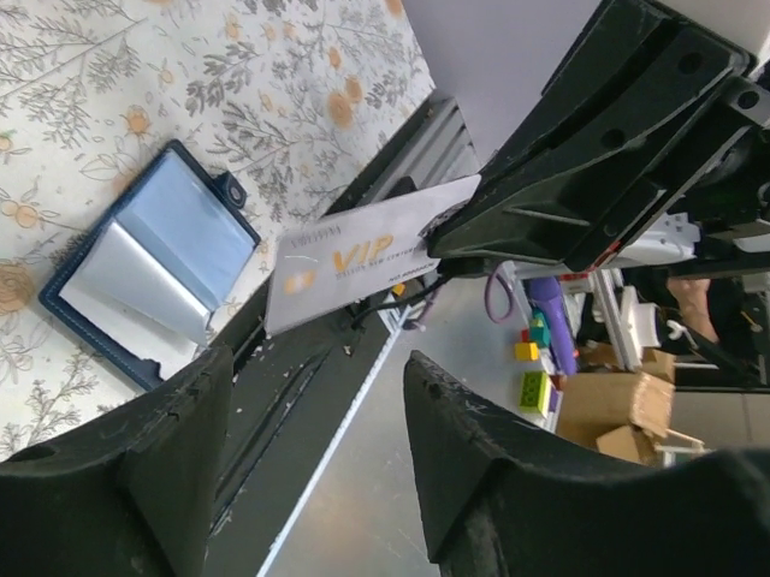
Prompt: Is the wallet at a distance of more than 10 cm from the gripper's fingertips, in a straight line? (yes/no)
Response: yes

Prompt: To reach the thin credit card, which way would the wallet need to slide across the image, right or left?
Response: right

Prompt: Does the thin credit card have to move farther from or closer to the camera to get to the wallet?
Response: farther

